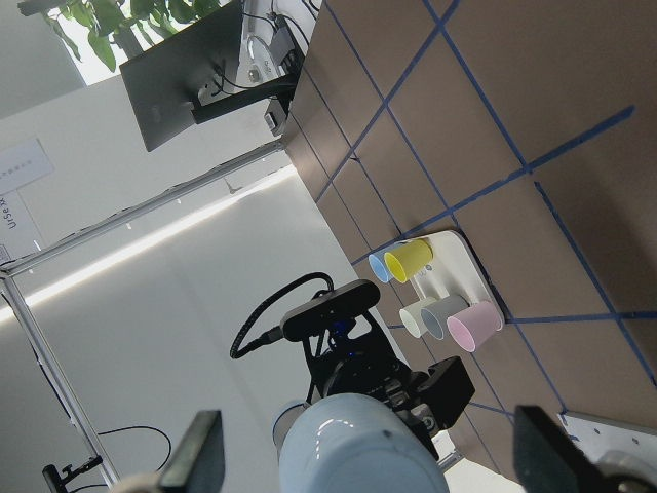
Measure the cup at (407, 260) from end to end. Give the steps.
Actual size ~ 10.1 cm
Edge pixels: (389, 270), (430, 249)
Apparent size = sqrt((430 - 389)**2 + (270 - 249)**2) = 46 px
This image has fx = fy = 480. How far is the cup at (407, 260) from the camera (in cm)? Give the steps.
Distance = focal length * actual size / apparent size = 480 * 10.1 / 46 = 105.4 cm
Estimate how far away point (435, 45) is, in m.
0.707
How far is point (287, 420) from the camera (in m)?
0.519
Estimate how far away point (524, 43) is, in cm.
57.0
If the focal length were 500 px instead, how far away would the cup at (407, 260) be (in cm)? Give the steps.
Distance = focal length * actual size / apparent size = 500 * 10.1 / 46 = 109.8 cm
